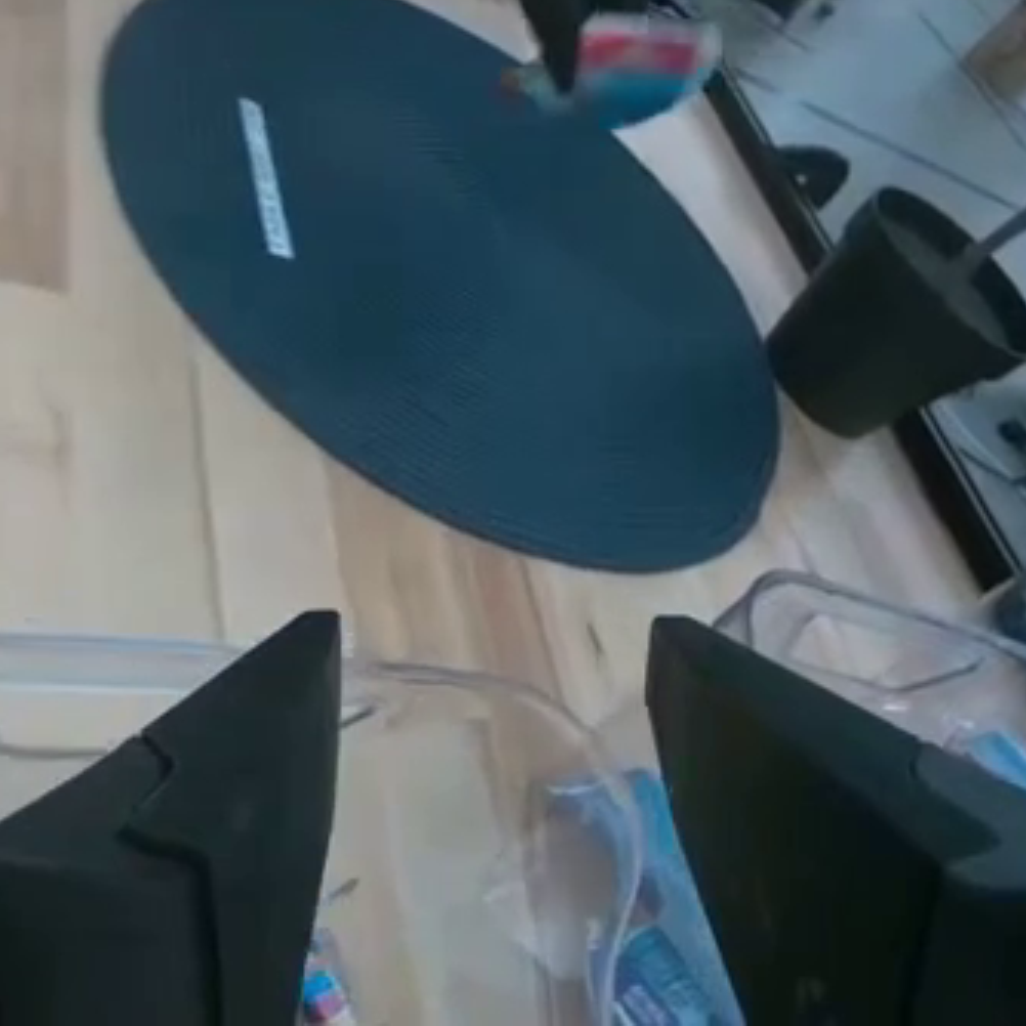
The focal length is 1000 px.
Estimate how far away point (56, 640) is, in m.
0.267
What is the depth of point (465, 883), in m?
0.288
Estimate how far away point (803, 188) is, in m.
0.711
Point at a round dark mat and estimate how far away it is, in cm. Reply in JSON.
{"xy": [434, 259], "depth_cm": 45.3}
